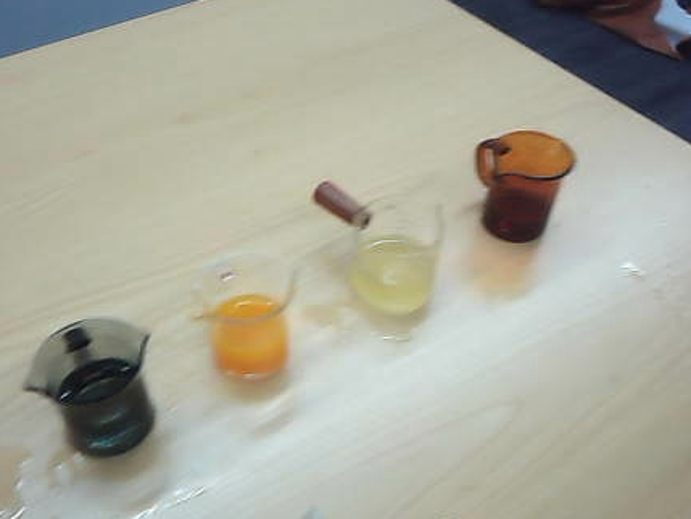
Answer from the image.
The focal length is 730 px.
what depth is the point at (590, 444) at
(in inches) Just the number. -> 17.1
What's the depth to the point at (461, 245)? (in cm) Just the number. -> 55.4
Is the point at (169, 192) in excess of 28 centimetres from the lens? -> yep
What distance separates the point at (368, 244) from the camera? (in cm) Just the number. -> 50.3
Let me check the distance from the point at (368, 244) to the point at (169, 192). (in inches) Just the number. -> 7.2
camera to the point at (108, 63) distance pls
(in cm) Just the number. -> 72.4
